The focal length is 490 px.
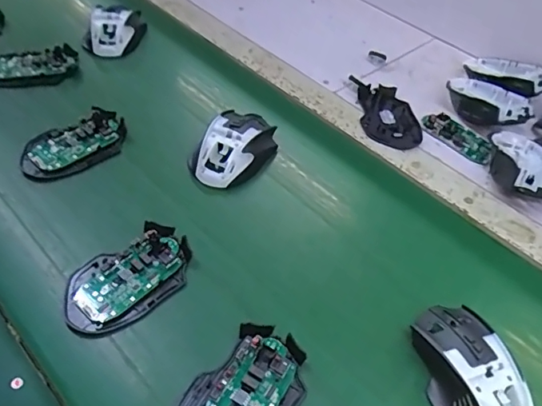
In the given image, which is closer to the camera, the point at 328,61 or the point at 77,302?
the point at 77,302

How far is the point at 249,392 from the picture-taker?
368mm

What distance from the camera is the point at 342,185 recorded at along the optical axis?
0.542m

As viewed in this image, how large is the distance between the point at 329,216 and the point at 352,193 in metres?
0.044

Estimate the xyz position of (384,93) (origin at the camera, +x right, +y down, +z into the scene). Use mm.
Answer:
(151, -146, 653)

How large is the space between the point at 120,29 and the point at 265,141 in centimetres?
29.2

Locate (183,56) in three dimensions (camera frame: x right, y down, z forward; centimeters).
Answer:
(-12.1, -20.3, 68.0)

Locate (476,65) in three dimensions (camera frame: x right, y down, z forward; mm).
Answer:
(287, -191, 687)

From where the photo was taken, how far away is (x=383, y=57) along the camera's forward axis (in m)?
0.709

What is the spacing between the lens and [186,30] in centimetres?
73.7

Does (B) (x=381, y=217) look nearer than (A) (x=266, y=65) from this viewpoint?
Yes

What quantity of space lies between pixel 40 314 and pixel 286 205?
9.85 inches

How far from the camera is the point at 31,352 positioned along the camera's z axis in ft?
1.264

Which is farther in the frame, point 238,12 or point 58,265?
point 238,12

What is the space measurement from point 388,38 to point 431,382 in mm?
552

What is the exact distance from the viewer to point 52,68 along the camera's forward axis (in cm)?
63.6

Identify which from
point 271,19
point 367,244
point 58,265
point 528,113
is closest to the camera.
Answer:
point 58,265

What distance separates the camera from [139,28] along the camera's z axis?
27.59 inches

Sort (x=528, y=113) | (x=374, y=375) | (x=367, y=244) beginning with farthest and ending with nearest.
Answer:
1. (x=528, y=113)
2. (x=367, y=244)
3. (x=374, y=375)

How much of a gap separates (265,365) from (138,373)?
98 mm

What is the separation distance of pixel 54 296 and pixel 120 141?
0.200 metres

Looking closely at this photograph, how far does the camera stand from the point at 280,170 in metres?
0.551

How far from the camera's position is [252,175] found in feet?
1.758
